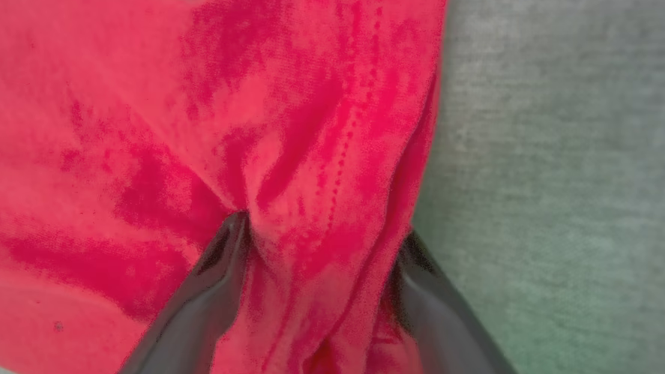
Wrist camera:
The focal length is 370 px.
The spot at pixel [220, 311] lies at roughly 3 in from the camera.
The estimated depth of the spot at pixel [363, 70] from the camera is 3 in.
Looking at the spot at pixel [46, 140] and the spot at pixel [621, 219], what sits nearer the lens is the spot at pixel [621, 219].
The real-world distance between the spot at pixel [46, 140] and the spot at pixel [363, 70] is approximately 4 in.
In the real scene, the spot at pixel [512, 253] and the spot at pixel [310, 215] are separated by 2 in, point to point.
